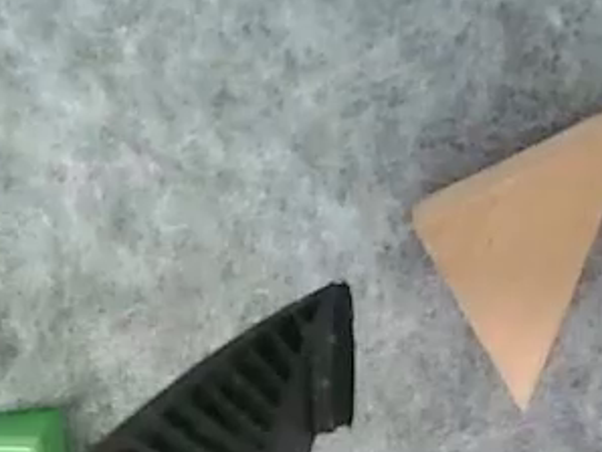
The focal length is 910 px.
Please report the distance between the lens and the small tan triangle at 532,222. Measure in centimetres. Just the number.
12.2
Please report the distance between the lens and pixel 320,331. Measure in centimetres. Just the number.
11.2
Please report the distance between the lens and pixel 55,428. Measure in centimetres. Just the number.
14.4
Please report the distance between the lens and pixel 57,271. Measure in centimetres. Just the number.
13.8
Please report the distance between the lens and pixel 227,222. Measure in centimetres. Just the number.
13.4
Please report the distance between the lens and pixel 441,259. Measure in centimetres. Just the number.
12.5
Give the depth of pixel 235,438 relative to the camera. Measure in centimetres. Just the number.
9.7
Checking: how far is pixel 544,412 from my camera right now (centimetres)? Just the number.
14.1
